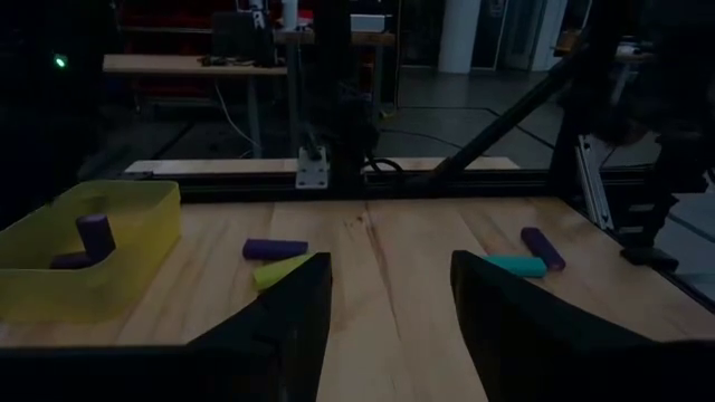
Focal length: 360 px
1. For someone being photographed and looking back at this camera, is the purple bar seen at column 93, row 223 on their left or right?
right
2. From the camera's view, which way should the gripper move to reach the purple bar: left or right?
left
